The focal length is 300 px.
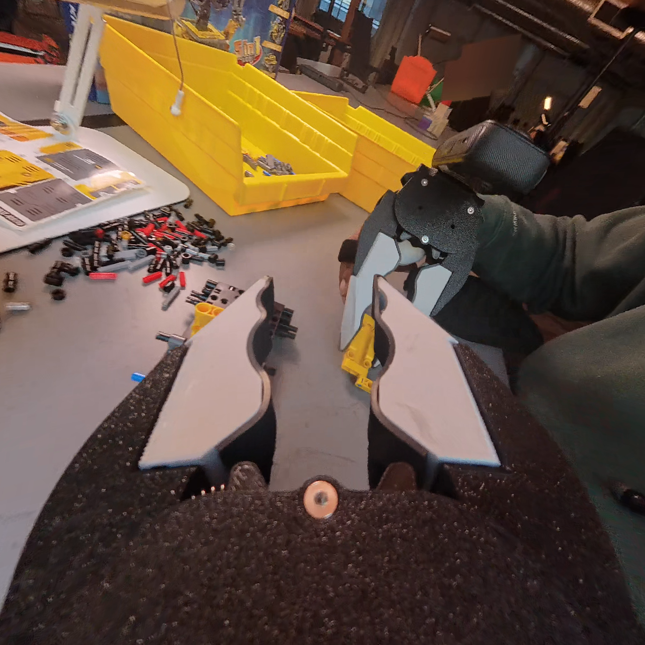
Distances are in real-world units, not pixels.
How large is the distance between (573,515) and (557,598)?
18mm

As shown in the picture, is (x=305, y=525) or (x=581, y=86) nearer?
(x=305, y=525)

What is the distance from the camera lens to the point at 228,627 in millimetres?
41

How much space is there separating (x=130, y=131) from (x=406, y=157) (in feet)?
1.584

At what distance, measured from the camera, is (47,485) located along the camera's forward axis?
14.8 cm

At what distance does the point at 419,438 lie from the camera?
0.067 m

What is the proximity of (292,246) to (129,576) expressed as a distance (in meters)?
0.337

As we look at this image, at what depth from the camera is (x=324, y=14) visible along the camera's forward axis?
13.709 feet

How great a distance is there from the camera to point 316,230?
39.9 centimetres

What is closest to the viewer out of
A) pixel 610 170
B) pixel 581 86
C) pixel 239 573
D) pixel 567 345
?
pixel 239 573

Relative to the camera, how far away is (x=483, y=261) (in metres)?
0.356

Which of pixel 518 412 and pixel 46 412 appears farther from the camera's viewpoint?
pixel 46 412

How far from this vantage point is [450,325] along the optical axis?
0.346 m

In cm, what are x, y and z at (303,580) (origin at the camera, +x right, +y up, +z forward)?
(-0.3, -3.7, 4.5)

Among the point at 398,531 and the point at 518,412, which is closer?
the point at 398,531

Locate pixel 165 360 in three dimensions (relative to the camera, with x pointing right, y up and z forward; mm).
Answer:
(-45, -11, 88)

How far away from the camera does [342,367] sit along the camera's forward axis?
24.3 cm

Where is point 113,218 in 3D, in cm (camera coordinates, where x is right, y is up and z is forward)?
(-19.2, 9.7, 27.5)

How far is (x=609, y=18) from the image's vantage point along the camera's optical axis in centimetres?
380.1

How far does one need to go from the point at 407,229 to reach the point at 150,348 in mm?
210

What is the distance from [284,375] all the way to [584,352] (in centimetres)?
26.6

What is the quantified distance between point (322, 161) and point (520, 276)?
1.068 feet

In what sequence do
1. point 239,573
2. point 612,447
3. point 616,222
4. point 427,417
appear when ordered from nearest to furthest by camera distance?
point 239,573 < point 427,417 < point 612,447 < point 616,222
